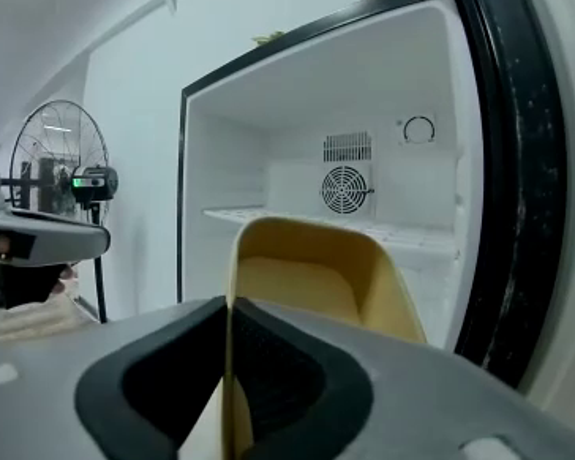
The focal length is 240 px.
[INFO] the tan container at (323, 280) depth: 6.9 in.
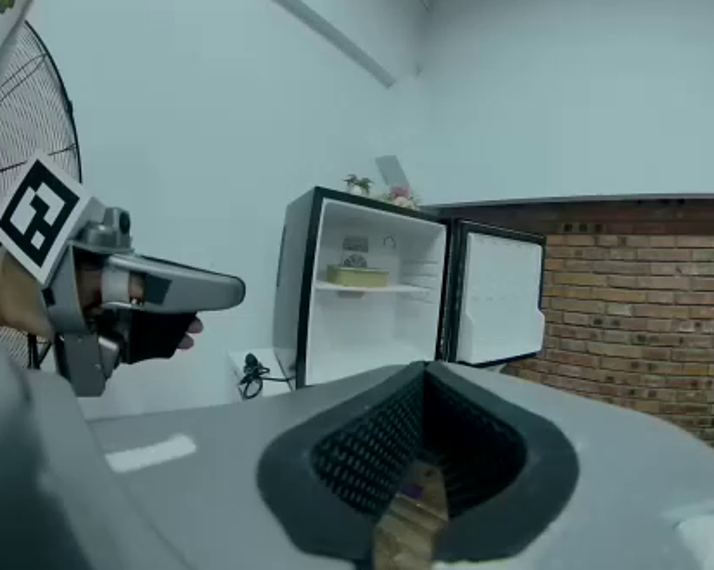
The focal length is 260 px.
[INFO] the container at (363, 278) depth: 27.1 in.
